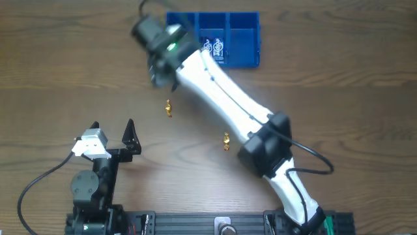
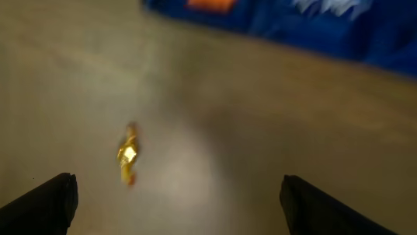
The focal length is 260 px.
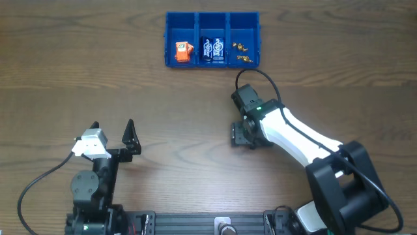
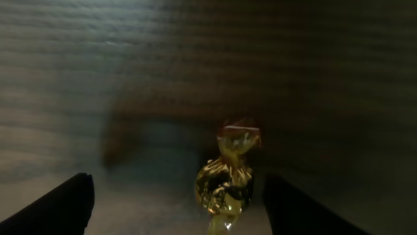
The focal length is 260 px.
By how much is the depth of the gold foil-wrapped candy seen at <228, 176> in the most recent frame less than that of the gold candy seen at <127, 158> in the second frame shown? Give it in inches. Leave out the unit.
6.5
